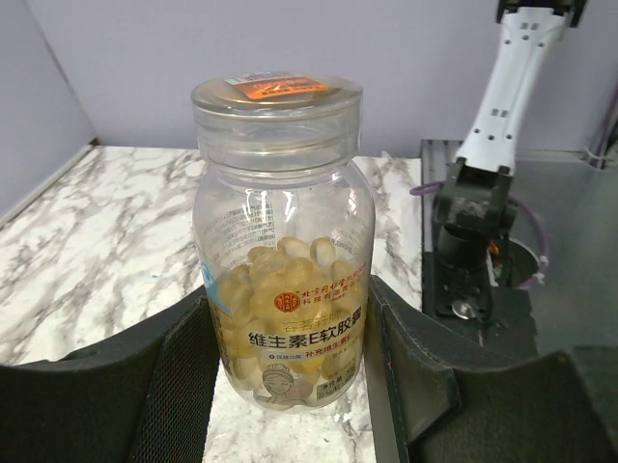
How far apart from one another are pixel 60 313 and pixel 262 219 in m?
0.545

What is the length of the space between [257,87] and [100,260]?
1.919 feet

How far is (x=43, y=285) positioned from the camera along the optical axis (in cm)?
54.4

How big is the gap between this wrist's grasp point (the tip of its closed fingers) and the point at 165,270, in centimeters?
45.1

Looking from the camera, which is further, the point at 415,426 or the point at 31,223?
the point at 31,223

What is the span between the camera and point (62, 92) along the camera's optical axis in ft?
2.595

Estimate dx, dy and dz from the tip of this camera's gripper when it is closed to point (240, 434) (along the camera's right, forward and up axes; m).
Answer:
(-0.065, 0.229, -0.181)

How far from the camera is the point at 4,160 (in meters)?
0.686

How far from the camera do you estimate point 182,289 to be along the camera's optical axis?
52.1 centimetres

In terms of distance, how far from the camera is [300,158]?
0.255ft

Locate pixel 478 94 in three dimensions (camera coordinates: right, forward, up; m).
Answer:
(0.291, 0.658, 0.250)

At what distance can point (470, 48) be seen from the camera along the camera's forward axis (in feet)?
2.007

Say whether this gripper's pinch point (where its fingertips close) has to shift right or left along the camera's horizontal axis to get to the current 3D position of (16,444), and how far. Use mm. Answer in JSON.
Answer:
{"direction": "left", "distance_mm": 27}

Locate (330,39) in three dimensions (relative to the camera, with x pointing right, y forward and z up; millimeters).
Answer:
(31, 641, 337)

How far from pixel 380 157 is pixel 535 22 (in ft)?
1.179

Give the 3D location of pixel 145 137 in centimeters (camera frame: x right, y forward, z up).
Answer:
(-38.4, 86.3, 22.8)

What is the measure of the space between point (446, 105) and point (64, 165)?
30.87 inches

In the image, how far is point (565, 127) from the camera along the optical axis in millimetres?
657

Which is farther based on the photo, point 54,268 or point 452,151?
point 452,151

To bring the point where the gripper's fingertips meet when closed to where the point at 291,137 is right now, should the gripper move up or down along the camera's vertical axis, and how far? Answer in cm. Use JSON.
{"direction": "up", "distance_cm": 3.8}

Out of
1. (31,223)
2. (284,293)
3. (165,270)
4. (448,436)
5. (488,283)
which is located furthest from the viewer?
(31,223)

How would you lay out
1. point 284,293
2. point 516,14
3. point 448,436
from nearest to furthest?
point 448,436 → point 284,293 → point 516,14

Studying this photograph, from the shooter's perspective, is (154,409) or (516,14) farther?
(516,14)

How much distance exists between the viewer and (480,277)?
487 mm

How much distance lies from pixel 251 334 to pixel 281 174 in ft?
0.146

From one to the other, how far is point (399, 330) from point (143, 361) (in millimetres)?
55

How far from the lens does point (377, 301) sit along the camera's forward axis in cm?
11.2
